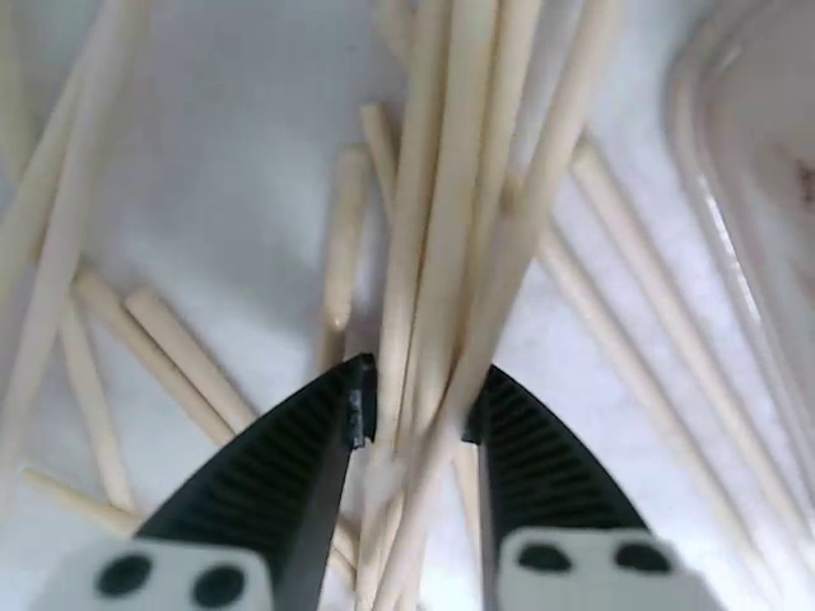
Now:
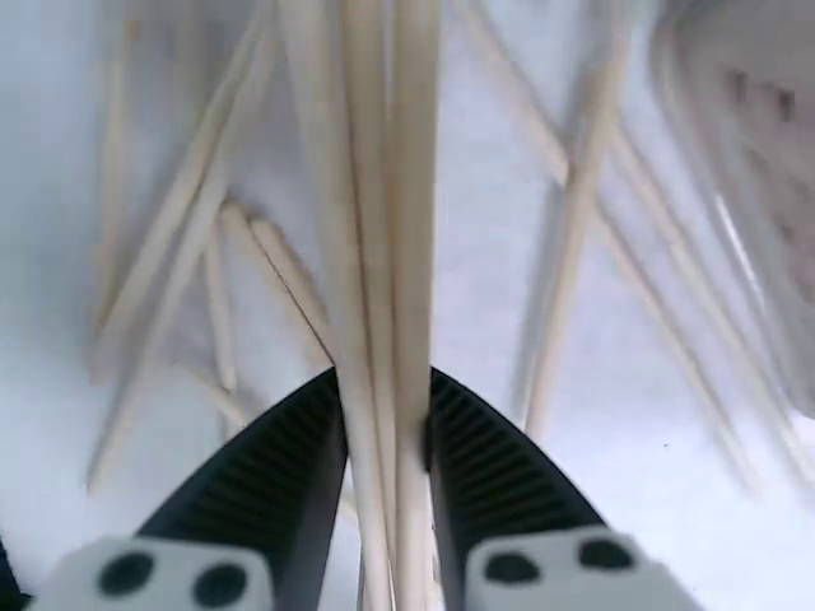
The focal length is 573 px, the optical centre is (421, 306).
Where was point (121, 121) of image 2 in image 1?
out of view
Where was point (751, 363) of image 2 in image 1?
[773, 473]
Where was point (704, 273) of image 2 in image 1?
[722, 370]
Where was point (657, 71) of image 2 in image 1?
[672, 115]
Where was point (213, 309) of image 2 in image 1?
[84, 397]
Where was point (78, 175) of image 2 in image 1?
out of view
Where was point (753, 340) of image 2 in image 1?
[777, 447]
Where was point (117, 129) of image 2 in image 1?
out of view
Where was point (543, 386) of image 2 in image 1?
hidden
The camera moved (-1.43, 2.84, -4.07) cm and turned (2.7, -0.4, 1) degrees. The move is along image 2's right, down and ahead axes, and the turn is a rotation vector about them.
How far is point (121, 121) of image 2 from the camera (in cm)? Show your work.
Same point in image 1: out of view, so can't triangulate
Depth by eye ≈ 15.1 cm
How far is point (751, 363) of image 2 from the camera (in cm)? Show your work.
Same point in image 1: (773, 473)
Lens distortion: small
Without the rotation = (773, 473) rotated by (-2.7, 0.4, -1) degrees = (787, 497)
Disparity in y = 497 - 363 = 134 px
Pixels from centre = 497 - 306 = 191 px
Depth = (focal length × move down - pixels from centre × move ahead) / disparity = (573 × 2.84 - 191 × (-4.07)) / 134 = (1627.32 - (-777.37)) / 134 = 2404.69 / 134 = 17.9 cm
